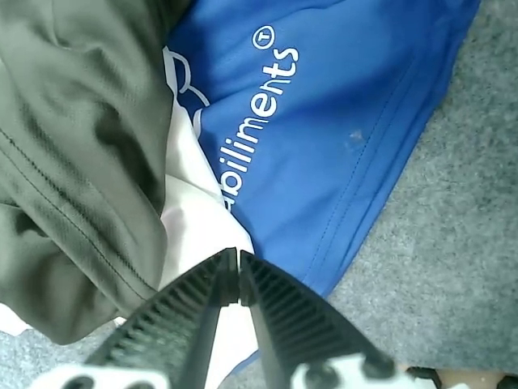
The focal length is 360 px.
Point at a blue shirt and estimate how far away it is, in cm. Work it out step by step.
Position in the image: (324, 122)
Opposite edges: (179, 25), (410, 152)
Apparent size = √((410 − 179)² + (152 − 25)²) = 264 px
True size ≈ 14.2 cm
Depth = focal length × true size ÷ apparent size = 360 × 14.2 ÷ 264 = 19.4 cm
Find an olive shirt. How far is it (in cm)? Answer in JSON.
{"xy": [73, 147], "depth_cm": 16.3}
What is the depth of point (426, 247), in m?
0.21
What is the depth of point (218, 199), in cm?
21.5
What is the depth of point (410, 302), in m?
0.22
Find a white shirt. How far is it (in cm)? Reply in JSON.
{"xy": [191, 220], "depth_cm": 21.2}
